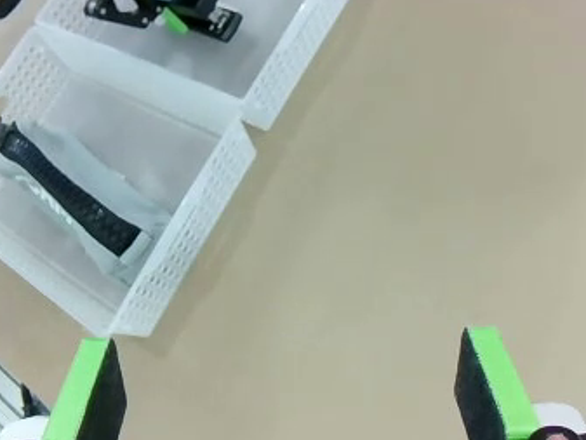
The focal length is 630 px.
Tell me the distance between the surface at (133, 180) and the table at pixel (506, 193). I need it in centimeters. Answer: 34.5 centimeters
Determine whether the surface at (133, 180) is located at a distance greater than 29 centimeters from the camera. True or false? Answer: true
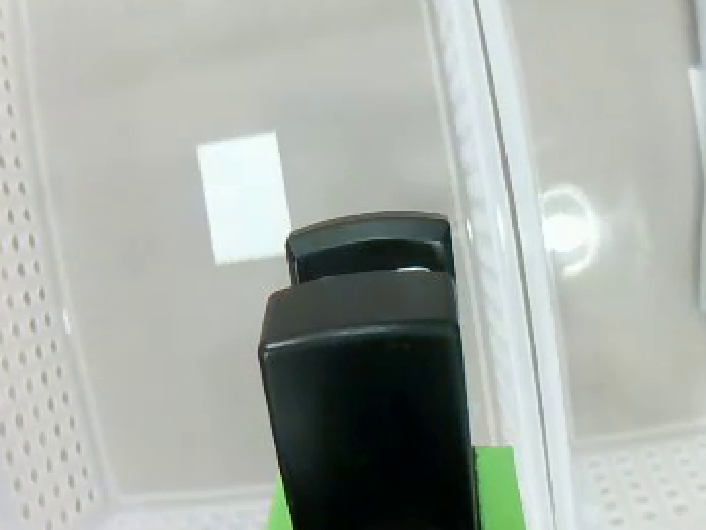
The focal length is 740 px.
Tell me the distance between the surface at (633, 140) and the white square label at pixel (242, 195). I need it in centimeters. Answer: 16.5 centimeters
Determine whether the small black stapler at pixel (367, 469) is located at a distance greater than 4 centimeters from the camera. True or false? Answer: true
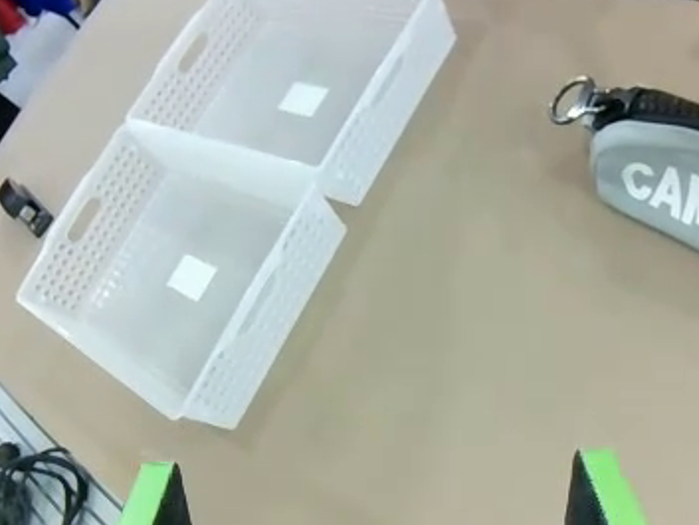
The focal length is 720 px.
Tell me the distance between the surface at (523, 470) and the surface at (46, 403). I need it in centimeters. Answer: 50.0 centimeters
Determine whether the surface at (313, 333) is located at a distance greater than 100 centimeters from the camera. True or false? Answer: false
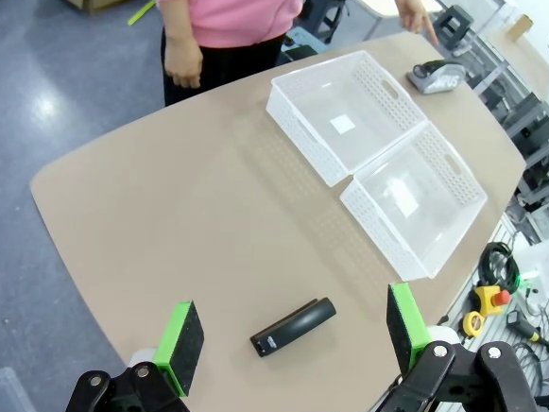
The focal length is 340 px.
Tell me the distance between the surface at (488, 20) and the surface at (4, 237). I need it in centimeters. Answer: 454.1 centimeters
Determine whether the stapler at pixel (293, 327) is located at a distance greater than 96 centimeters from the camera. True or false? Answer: false
